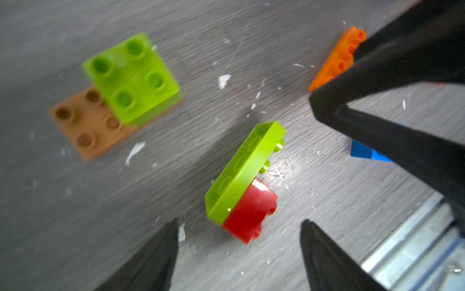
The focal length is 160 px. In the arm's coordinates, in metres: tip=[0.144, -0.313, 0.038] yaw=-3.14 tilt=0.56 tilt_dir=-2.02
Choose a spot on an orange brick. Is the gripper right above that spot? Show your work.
Orange brick: pixel (339, 61)
Going straight down, the gripper lands at: (227, 215)
Offset right in the image ~ 0.090 m
Offset up in the image ~ 0.112 m
Image right, in the arm's axes = (cos(yaw), sin(yaw)) = (cos(-3.14), sin(-3.14)) = (-1.000, -0.002)
Image up, in the arm's axes = (-sin(yaw), cos(yaw)) = (0.002, -1.000)
Move = offset right * image right + offset up * image up = 0.090 * (-1.000, -0.002) + 0.112 * (0.002, -1.000) = (-0.090, -0.112) m
Target = tip + move = (0.144, -0.313) + (-0.090, -0.112) = (0.054, -0.425) m
Length of the move = sqrt((-0.090)**2 + (-0.112)**2) = 0.144 m
Lined up (within 0.02 m)? 0.144 >= 0.02, so no
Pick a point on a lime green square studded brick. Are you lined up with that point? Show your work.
Lime green square studded brick: pixel (128, 72)
Going straight down, the gripper lands at: (227, 215)
Offset right in the image ~ -0.054 m
Offset up in the image ~ 0.080 m
Image right, in the arm's axes = (cos(yaw), sin(yaw)) = (cos(-3.14), sin(-3.14)) = (-1.000, -0.002)
Image up, in the arm's axes = (-sin(yaw), cos(yaw)) = (0.002, -1.000)
Move = offset right * image right + offset up * image up = -0.054 * (-1.000, -0.002) + 0.080 * (0.002, -1.000) = (0.054, -0.080) m
Target = tip + move = (0.144, -0.313) + (0.054, -0.080) = (0.198, -0.393) m
Length of the move = sqrt(0.054**2 + (-0.080)**2) = 0.097 m
Lined up (within 0.02 m)? 0.097 >= 0.02, so no
